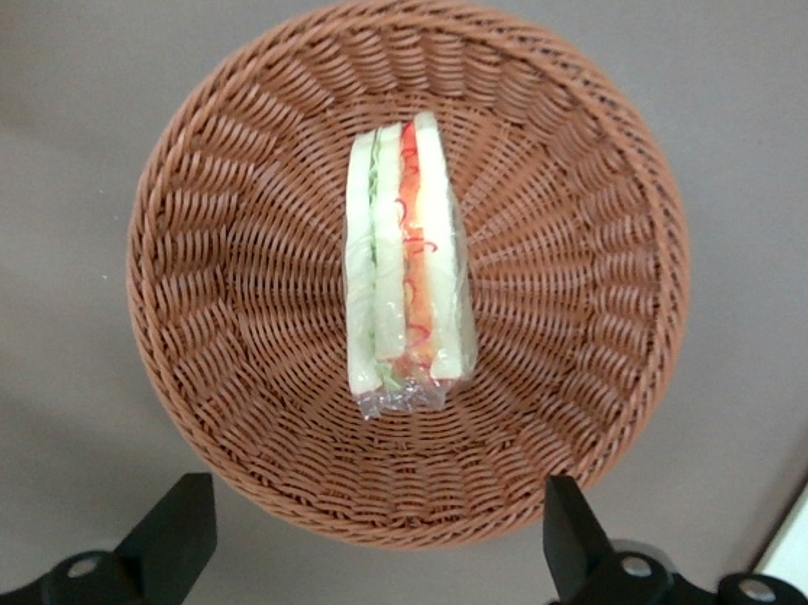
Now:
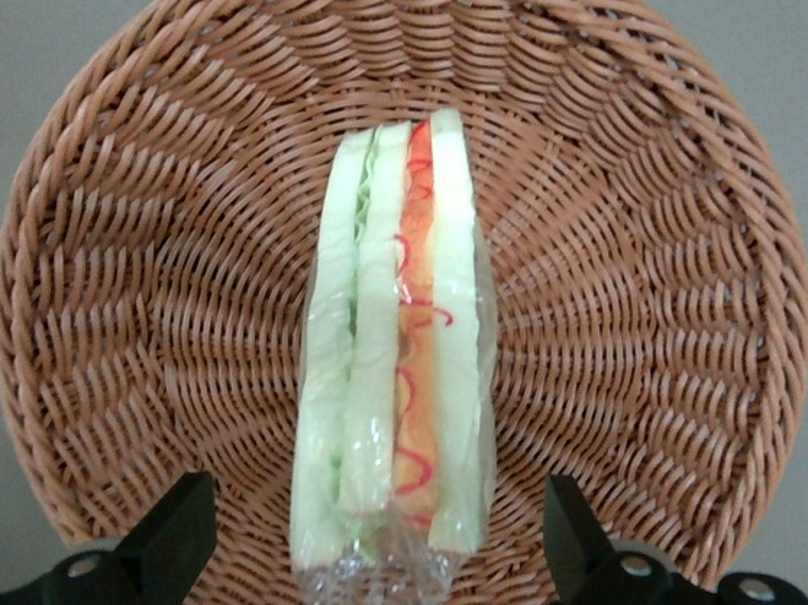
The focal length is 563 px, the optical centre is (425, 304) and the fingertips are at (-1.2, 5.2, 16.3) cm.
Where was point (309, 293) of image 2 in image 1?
[342, 244]
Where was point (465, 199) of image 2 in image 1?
[441, 172]
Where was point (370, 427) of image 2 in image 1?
[390, 310]
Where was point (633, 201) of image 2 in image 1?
[566, 165]
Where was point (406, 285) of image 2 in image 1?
[406, 229]
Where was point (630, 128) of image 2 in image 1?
[553, 113]
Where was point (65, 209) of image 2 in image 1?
[171, 204]
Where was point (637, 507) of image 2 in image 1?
[589, 387]
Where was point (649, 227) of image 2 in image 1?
[578, 183]
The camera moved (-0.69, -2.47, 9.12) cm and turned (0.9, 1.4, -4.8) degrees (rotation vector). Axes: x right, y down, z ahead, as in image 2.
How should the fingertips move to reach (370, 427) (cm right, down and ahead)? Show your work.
In image 1: (390, 310)
Lens distortion: small
With the camera's turn undone = (390, 310) rotated by (-0.9, -1.4, 4.8) degrees = (375, 315)
Shift in y = 315 - 427 = -112 px
Pixels from centre = 315 - 304 = 11 px
Depth = (focal length × move down - pixels from centre × move ahead) / shift = (563 × (-2.47) - 11 × 9.12) / (-112) = (-1390.61 - 100.32) / (-112) = -1490.93 / (-112) = 13.3 cm
Right of the camera = (x - centre x) × depth / focal length = (370 - 425) × 13.3 / 563 = -1.3 cm
Down from the camera = (y - centre y) × depth / focal length = (427 - 304) × 13.3 / 563 = 2.9 cm
Offset = (right, down, depth) - fingertips = (-1.3, 2.9, 13.3) - (-1.2, 5.2, 16.3) = (-0.1, -2.3, -3.0) cm
Is that point where the fingertips would close? no
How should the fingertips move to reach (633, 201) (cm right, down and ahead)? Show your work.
In image 1: (566, 165)
Lens distortion: small
With the camera's turn undone = (566, 165) rotated by (-0.9, -1.4, 4.8) degrees = (562, 187)
Shift in x = 562 - 633 = -71 px
Pixels from centre = 562 - 425 = 137 px
Depth = (focal length × move right - pixels from centre × move ahead) / shift = (563 × (-0.69) - 137 × 9.12) / (-71) = (-388.47 - 1249.44) / (-71) = -1637.91 / (-71) = 23.1 cm
Right of the camera = (x - centre x) × depth / focal length = (633 - 425) × 23.1 / 563 = 8.5 cm
Down from the camera = (y - centre y) × depth / focal length = (201 - 304) × 23.1 / 563 = -4.2 cm
Offset = (right, down, depth) - fingertips = (8.5, -4.2, 23.1) - (-1.2, 5.2, 16.3) = (9.7, -9.4, 6.8) cm
Is that point where the fingertips would close? no
